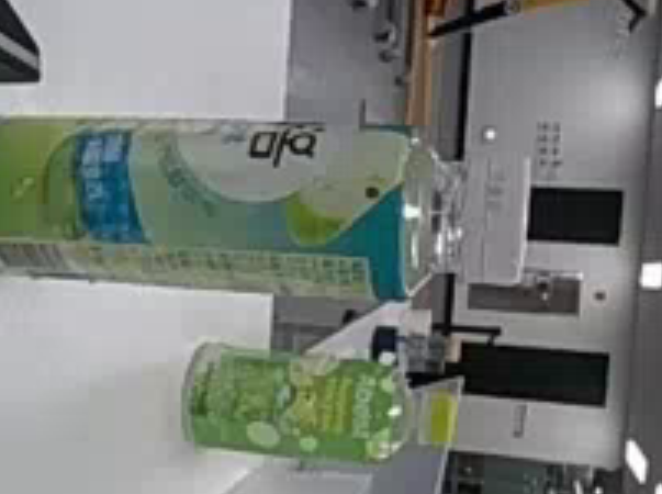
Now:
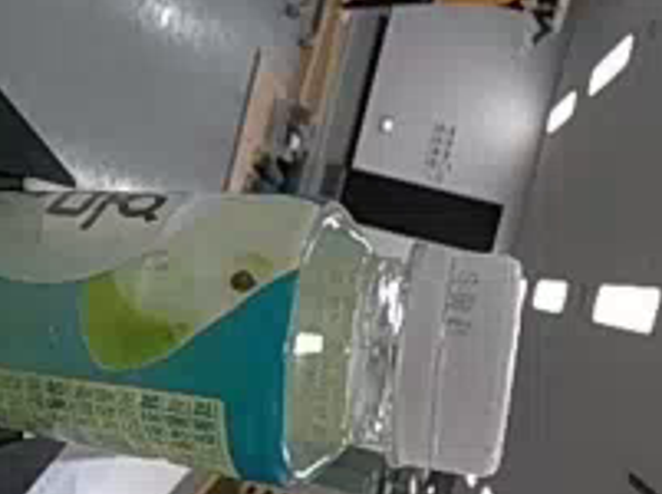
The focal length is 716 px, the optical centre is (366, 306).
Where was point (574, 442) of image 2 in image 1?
out of view
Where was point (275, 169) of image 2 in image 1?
hidden
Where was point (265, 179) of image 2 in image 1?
hidden
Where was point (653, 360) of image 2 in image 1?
out of view
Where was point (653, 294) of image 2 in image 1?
out of view
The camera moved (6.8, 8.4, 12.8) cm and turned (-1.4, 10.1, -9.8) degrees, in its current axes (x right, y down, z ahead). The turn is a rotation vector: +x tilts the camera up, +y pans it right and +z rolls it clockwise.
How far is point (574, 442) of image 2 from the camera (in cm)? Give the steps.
Match in image 1: out of view, so can't triangulate
Estimated depth ~ 528.8 cm
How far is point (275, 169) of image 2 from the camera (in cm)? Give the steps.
Match in image 1: hidden, so can't triangulate
Estimated depth ~ 505.7 cm
